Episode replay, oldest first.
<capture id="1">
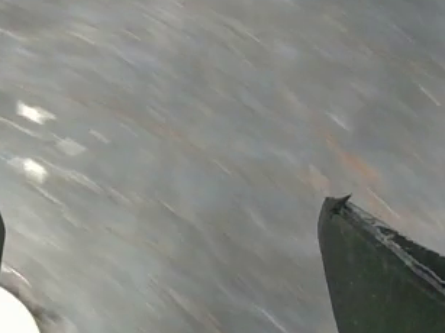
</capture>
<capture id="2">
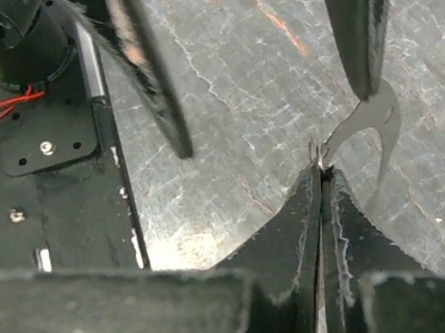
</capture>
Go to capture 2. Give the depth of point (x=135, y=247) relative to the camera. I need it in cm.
39.9 cm.
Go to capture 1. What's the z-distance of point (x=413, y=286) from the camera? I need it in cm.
9.7 cm.
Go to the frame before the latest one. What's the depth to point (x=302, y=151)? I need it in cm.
26.1 cm.
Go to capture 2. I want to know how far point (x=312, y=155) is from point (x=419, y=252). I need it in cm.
11.0 cm.
